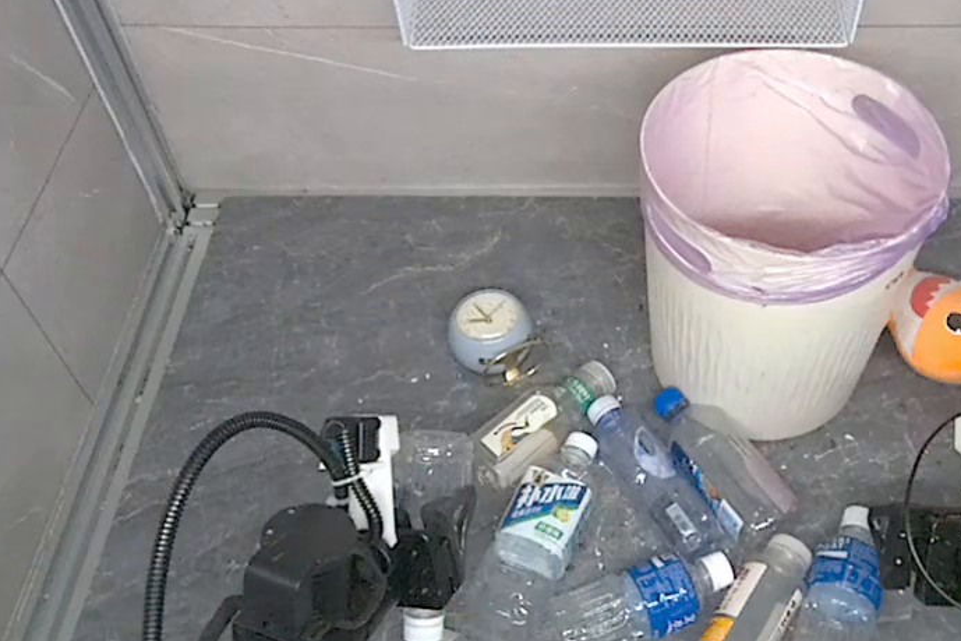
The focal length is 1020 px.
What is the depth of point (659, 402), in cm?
100.5
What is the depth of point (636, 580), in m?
0.862
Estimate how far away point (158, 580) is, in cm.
55.3
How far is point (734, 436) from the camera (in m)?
1.013
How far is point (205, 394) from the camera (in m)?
1.056
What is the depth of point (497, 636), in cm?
88.6
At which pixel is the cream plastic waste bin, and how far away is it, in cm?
(774, 366), 89.9 cm
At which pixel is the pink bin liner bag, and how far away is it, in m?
(776, 178), 1.034 m
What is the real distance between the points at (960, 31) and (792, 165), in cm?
26.2
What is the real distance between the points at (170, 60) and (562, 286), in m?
0.494
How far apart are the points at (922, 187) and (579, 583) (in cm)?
46.2
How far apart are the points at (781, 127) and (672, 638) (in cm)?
48.0
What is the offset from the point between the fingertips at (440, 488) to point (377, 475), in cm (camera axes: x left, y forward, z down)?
2.8, -9.7, -2.8
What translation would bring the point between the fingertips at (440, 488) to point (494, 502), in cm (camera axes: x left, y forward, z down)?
-2.5, 15.6, 4.5
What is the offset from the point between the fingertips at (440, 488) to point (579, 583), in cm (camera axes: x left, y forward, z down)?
-10.8, 9.2, 10.3
